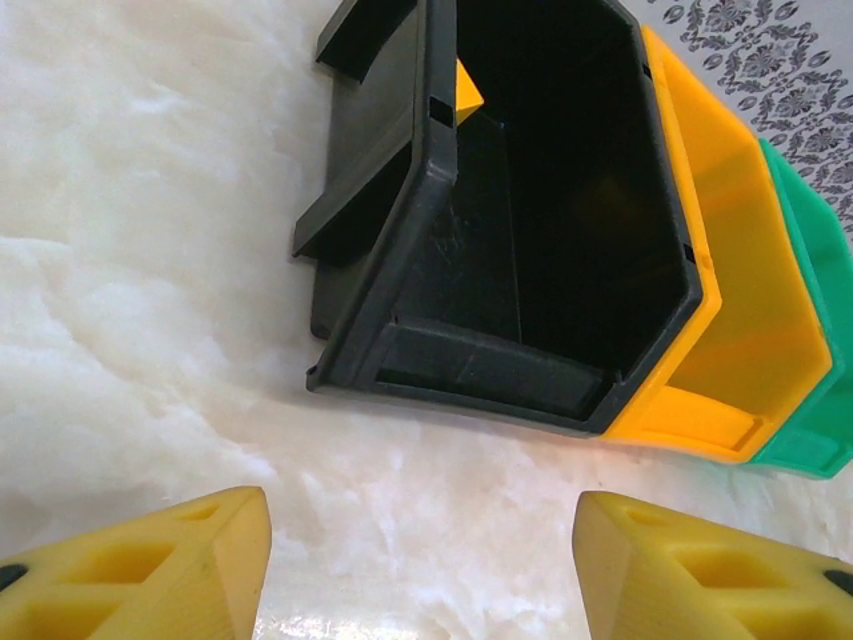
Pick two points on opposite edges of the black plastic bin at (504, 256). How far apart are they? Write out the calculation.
True size ~ 13.5 cm
Edges: (303, 217), (683, 217)
Size in pixels = 683 - 303 = 380 px
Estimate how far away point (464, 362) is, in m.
0.157
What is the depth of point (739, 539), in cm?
7.1
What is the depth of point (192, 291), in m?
0.155
